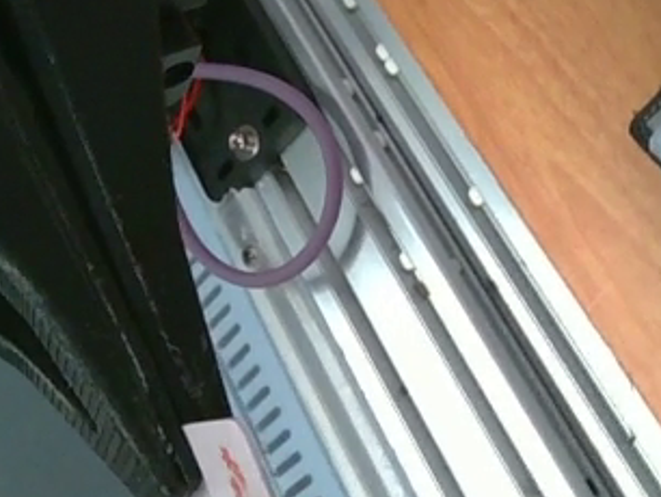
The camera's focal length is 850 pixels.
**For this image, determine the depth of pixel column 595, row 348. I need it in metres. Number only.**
0.284

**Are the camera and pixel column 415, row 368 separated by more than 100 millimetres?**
Yes.

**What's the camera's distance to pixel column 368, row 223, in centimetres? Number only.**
34.6

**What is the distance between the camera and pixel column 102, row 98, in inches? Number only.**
4.3

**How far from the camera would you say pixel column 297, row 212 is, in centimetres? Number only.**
37.1

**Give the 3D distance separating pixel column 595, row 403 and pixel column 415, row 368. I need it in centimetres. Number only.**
7.1

